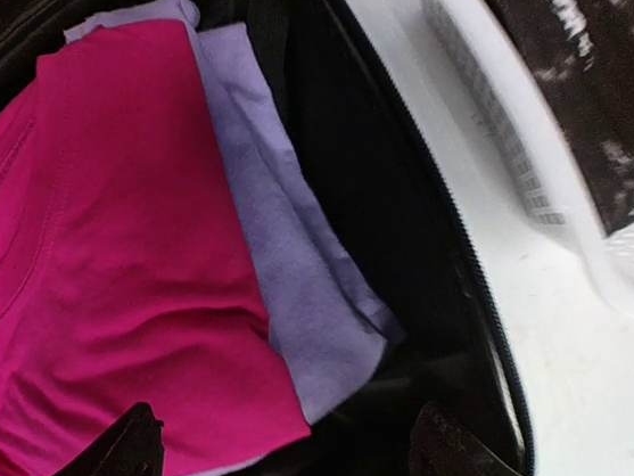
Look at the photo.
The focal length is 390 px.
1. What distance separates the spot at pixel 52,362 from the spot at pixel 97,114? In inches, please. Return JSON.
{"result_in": 4}
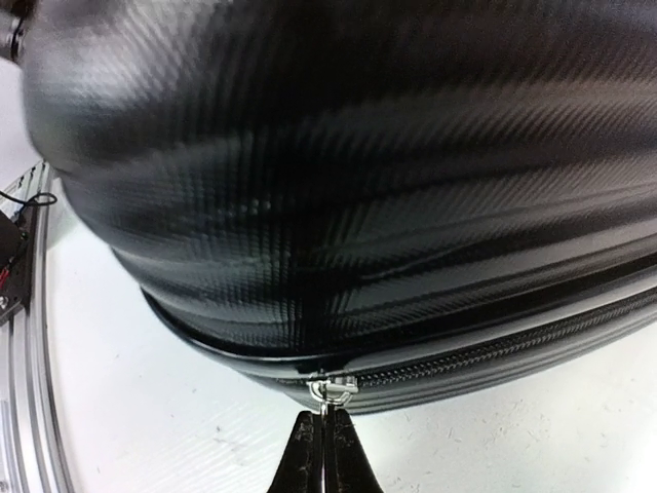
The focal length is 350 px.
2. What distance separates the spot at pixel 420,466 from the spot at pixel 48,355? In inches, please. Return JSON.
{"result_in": 13}
